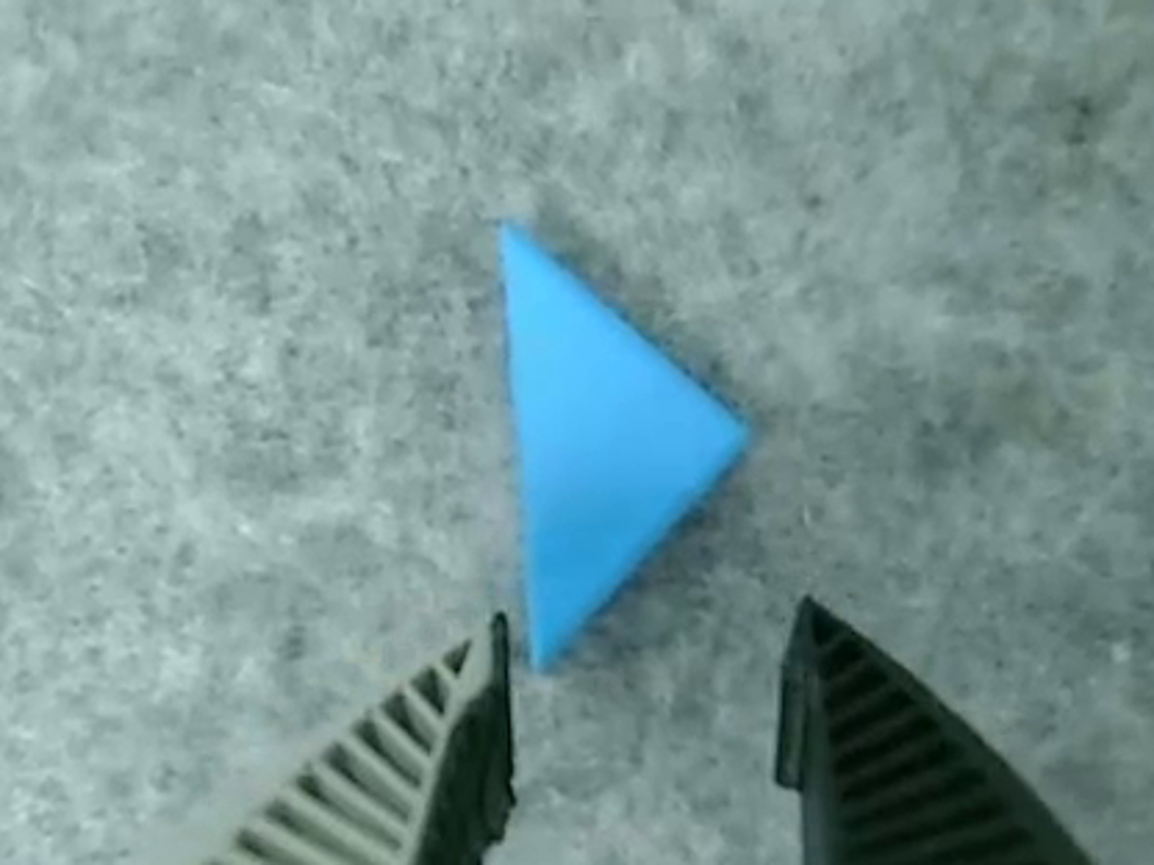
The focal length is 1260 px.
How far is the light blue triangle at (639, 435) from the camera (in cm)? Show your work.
Real size ~ 2.3 cm
Edges: (518, 445), (745, 428)
Size in pixels = sqrt((745 - 518)**2 + (445 - 428)**2) = 228 px
Depth = focal length * real size / size in pixels = 1260 * 2.3 / 228 = 12.7 cm
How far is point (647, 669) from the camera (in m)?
0.135
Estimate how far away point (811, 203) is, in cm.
13.3
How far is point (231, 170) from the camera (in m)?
0.133
